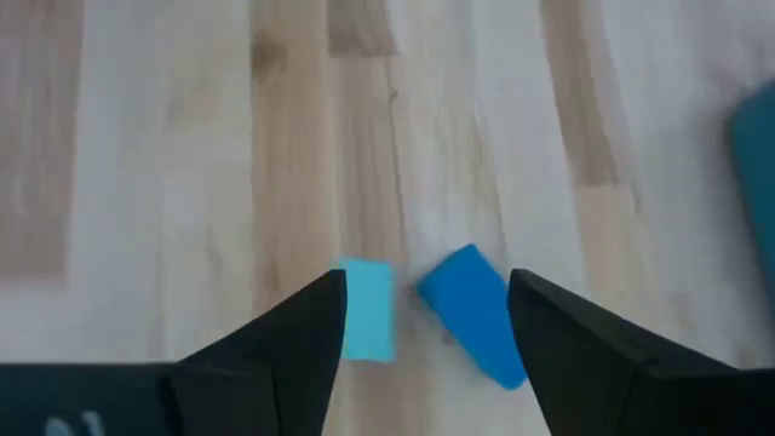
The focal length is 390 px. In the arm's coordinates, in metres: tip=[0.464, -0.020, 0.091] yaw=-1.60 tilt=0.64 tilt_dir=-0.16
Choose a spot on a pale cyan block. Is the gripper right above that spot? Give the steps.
Pale cyan block: at (367, 310)
Spot straight below the gripper: (394, 307)
Error right in the image ≈ -0.015 m
Error up in the image ≈ -0.003 m
Image right, in the arm's axes = (cos(yaw), sin(yaw)) = (cos(-1.60), sin(-1.60)) = (-0.029, -1.000)
Image up, in the arm's axes = (-sin(yaw), cos(yaw)) = (1.000, -0.029)
Move = error right · image right + error up · image up = -0.015 · (-0.029, -1.000) + (-0.003) · (1.000, -0.029) = (-0.003, 0.015) m
Target = tip + move = (0.464, -0.020) + (-0.003, 0.015) = (0.461, -0.005) m
Distance to move = √((-0.003)² + 0.015²) = 0.015 m
Lined up (within 0.02 m)? 0.015 < 0.02, so yes
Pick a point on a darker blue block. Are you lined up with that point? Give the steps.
Darker blue block: at (476, 311)
Spot straight below the gripper: (394, 307)
Error right in the image ≈ 0.034 m
Error up in the image ≈ -0.003 m
Image right, in the arm's axes = (cos(yaw), sin(yaw)) = (cos(-1.60), sin(-1.60)) = (-0.029, -1.000)
Image up, in the arm's axes = (-sin(yaw), cos(yaw)) = (1.000, -0.029)
Move = error right · image right + error up · image up = 0.034 · (-0.029, -1.000) + (-0.003) · (1.000, -0.029) = (-0.004, -0.034) m
Target = tip + move = (0.464, -0.020) + (-0.004, -0.034) = (0.460, -0.054) m
Distance to move = √((-0.004)² + (-0.034)²) = 0.034 m
Lined up (within 0.02 m)? 0.034 ≥ 0.02, so no
